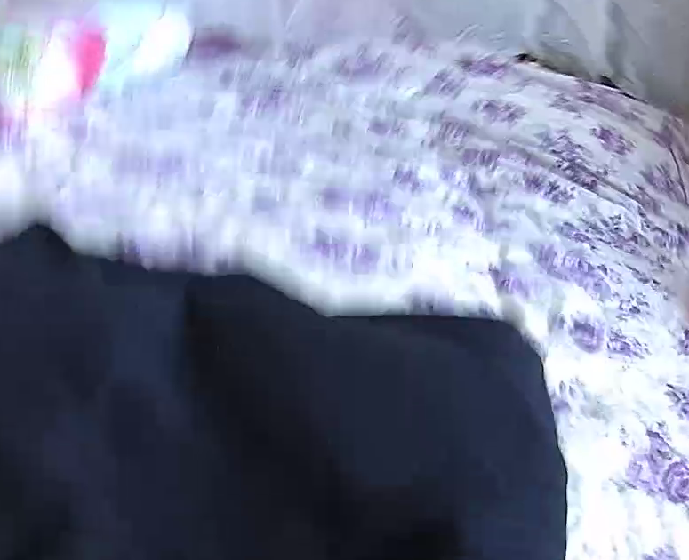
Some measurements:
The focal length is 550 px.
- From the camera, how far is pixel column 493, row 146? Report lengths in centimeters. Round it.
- Around 61 centimeters.
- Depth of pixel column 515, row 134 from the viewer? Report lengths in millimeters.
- Roughly 627 millimeters.
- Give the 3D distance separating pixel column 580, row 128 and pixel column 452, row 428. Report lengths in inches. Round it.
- ~25 inches
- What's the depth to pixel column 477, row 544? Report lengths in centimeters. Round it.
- 12 centimeters from the camera.
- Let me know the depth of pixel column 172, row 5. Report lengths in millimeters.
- Close to 752 millimeters.
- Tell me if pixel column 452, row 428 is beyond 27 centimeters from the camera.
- no
